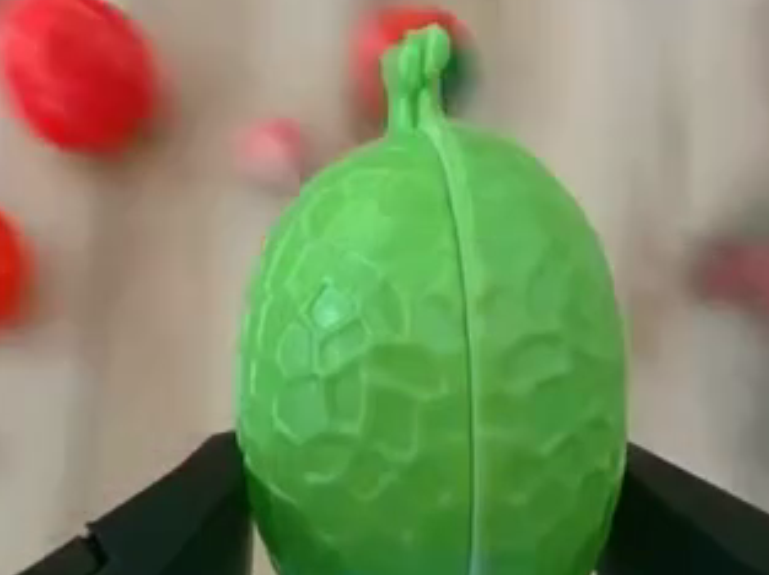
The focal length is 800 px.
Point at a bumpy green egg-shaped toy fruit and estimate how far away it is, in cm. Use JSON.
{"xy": [431, 374], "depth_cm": 7.8}
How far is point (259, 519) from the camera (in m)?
0.095
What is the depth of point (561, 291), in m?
0.081
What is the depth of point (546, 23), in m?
0.330
